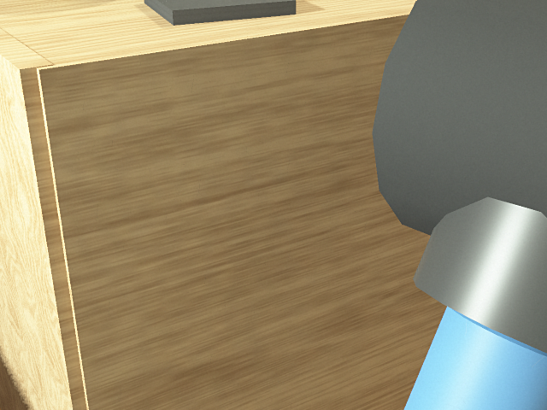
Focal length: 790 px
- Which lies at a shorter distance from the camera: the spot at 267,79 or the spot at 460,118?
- the spot at 460,118
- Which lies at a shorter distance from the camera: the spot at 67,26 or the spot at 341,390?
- the spot at 67,26
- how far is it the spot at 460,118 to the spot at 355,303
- Just about 10.5 inches.
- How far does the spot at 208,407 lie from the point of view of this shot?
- Around 18.1 inches.
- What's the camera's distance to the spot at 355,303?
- Close to 19.5 inches.
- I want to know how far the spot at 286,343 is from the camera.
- Roughly 18.7 inches from the viewpoint.
